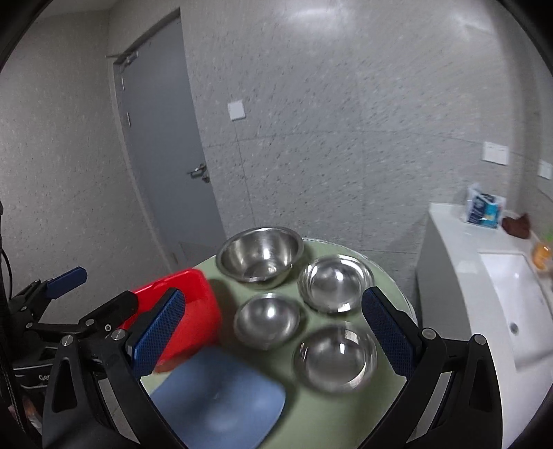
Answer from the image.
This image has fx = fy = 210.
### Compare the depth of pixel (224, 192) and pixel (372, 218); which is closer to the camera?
pixel (372, 218)

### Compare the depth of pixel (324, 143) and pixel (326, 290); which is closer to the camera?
pixel (326, 290)

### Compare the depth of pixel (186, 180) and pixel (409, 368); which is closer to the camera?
pixel (409, 368)

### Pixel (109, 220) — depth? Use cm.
132.9 centimeters

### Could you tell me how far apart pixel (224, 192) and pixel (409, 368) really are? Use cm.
122.9 centimeters

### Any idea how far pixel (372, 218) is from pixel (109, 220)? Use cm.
181.3 centimeters

